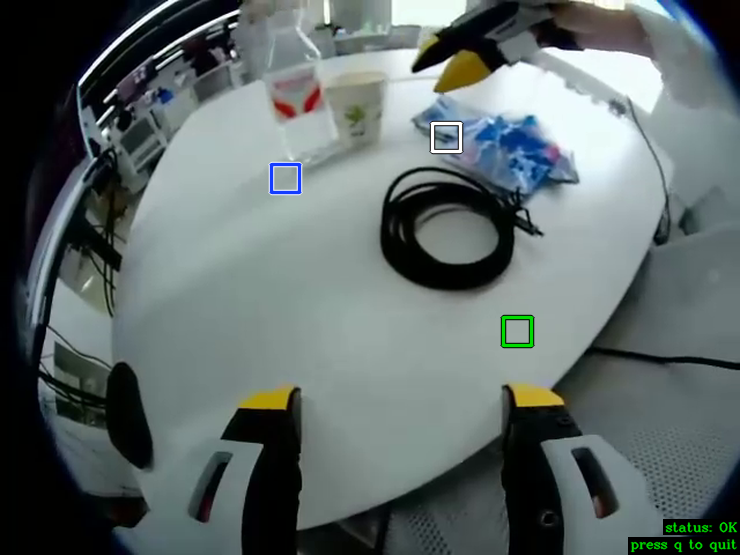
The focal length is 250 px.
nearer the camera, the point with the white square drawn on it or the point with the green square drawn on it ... point with the green square drawn on it
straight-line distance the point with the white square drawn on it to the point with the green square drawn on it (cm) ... 23.5
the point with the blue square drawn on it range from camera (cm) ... 22.6
